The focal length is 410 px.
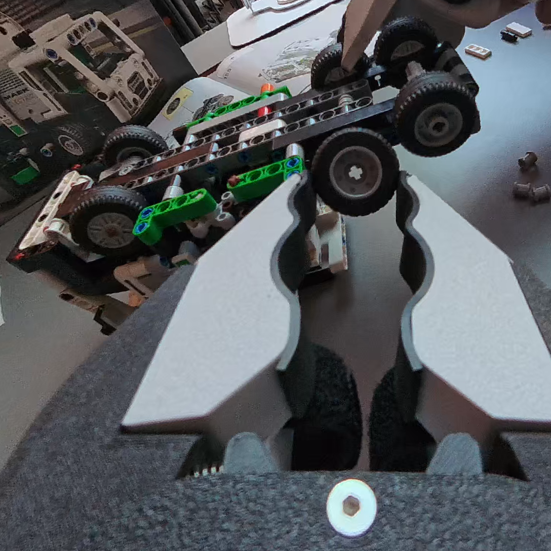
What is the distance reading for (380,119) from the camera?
0.149m

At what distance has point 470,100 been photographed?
12.6 centimetres

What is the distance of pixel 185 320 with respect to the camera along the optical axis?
0.287ft

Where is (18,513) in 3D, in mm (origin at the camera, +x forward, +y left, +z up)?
(65, 31, -29)

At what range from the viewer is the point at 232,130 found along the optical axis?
0.627 ft

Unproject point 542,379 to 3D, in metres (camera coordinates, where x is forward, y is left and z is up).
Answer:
(0.064, -0.046, -0.017)

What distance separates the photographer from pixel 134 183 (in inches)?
7.75

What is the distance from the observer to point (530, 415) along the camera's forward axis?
0.060 metres

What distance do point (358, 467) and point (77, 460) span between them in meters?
0.124

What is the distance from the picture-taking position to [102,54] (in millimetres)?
423

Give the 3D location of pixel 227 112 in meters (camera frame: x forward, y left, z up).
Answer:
(0.205, 0.022, 0.084)

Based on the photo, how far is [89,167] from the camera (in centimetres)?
24.0

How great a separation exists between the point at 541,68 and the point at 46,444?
12.61 inches

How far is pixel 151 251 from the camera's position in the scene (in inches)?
7.85
